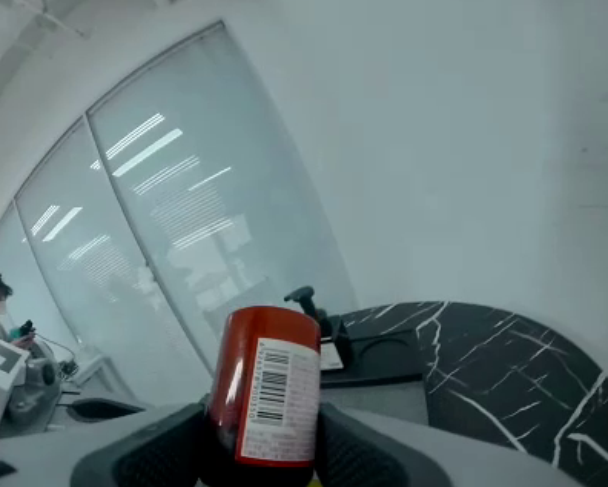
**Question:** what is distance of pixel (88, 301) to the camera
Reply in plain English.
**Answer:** 1.32 m or so.

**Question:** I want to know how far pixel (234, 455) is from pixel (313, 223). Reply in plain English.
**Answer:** About 1.27 m, straight-line.

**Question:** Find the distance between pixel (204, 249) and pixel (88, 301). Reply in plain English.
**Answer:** ~1.17 m

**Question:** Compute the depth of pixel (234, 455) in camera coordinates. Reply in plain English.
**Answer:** Around 0.06 m.

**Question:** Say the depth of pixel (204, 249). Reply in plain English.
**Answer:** The camera is 1.31 m from pixel (204, 249).

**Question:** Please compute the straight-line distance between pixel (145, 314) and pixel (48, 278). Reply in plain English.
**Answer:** Roughly 1.14 m.

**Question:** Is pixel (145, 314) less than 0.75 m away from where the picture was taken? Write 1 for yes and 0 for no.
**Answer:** 0

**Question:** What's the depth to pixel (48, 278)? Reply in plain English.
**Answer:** It's about 1.30 m away.

